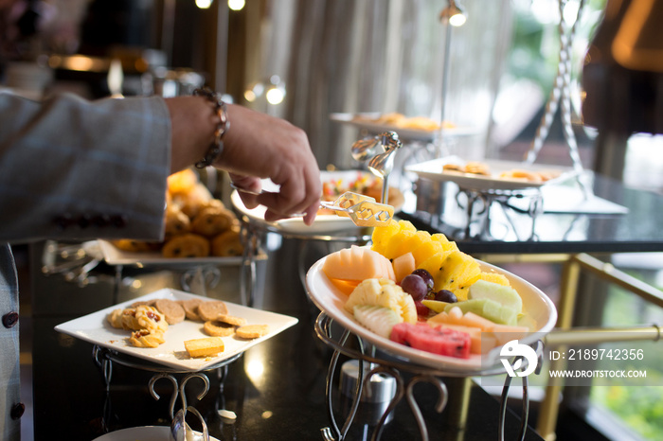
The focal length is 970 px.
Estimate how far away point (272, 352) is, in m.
1.565
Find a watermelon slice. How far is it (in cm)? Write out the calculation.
Pixel: (433, 339)
Opposite edges: (391, 330), (470, 346)
Apparent span = sqrt((470 - 391)^2 + (346 - 330)^2) = 81 px
True span ≈ 8.2 cm
Distance = focal length * true span / apparent span = 970 * 8.2 / 81 = 98.2 cm
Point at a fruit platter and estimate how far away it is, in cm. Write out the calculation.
Pixel: (429, 299)
Opposite edges: (310, 271), (550, 329)
Apparent span = sqrt((550 - 310)^2 + (329 - 271)^2) = 247 px
True span ≈ 27.6 cm
Distance = focal length * true span / apparent span = 970 * 27.6 / 247 = 108.4 cm
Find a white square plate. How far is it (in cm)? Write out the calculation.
Pixel: (172, 334)
Opposite edges: (57, 330), (297, 321)
Apparent span = sqrt((297 - 57)^2 + (330 - 321)^2) = 240 px
True span ≈ 33.4 cm
Distance = focal length * true span / apparent span = 970 * 33.4 / 240 = 135.0 cm
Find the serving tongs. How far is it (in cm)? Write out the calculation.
Pixel: (349, 207)
Opposite edges: (230, 185), (393, 215)
Apparent span = sqrt((393 - 230)^2 + (215 - 185)^2) = 166 px
True span ≈ 20.6 cm
Distance = focal length * true span / apparent span = 970 * 20.6 / 166 = 120.4 cm
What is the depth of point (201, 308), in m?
1.441
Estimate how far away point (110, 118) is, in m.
0.990
